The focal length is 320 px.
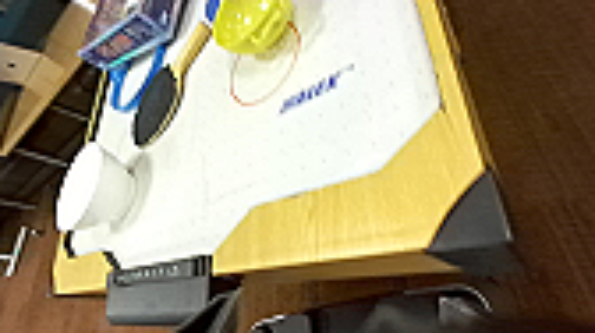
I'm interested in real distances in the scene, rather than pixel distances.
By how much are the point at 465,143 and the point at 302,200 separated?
0.471 ft

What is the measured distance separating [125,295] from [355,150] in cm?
35.6

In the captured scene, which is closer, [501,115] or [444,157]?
[444,157]

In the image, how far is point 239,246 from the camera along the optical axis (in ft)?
1.074

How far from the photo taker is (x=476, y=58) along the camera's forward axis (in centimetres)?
102.6

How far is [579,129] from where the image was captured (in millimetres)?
797

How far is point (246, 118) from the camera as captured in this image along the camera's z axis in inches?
16.44

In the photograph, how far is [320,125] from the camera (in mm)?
324

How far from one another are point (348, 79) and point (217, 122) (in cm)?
21.8

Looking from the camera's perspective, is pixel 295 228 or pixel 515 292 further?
pixel 515 292

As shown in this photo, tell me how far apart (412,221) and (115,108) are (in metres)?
0.712

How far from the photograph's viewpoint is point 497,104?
36.98 inches

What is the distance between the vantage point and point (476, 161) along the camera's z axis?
20.8 centimetres

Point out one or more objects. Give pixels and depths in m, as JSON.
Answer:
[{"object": "long white tabletop", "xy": [292, 132], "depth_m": 0.350}]

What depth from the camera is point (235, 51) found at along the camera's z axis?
0.393m

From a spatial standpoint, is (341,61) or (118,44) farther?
(118,44)

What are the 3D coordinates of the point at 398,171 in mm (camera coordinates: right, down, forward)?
(77, 4, 244)

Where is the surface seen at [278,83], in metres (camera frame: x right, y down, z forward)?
(-0.023, -0.103, 0.398)
